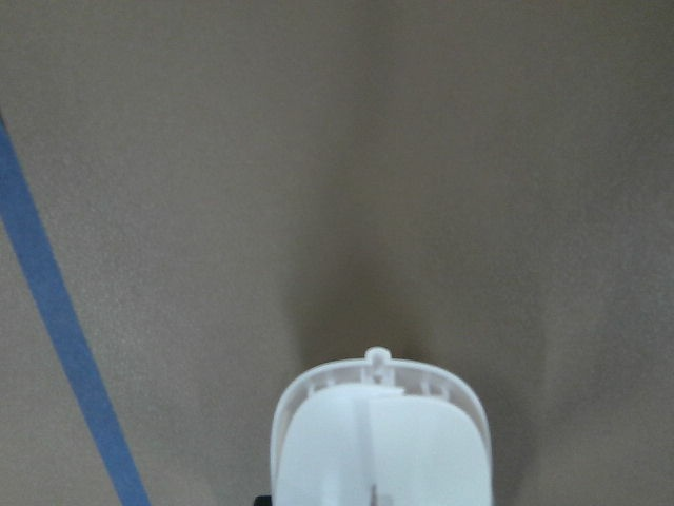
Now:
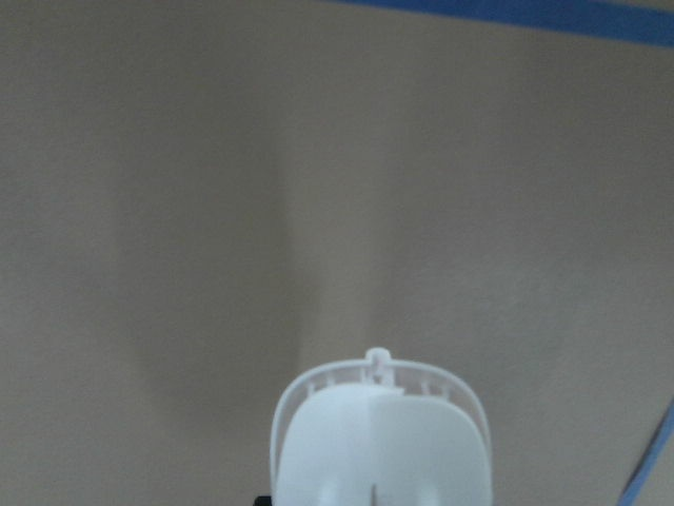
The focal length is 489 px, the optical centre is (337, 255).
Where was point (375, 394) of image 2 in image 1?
moved
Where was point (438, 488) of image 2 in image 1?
moved
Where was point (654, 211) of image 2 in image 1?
out of view
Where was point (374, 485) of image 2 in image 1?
moved
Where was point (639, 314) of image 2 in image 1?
out of view
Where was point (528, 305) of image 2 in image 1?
out of view
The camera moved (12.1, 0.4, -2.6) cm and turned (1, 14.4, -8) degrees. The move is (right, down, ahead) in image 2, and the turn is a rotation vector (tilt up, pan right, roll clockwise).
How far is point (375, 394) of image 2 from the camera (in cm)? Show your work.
Same point in image 1: it moved, so can't triangulate
Depth ≈ 12.9 cm
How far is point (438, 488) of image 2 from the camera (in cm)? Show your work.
Same point in image 1: it moved, so can't triangulate
Depth ≈ 12.5 cm
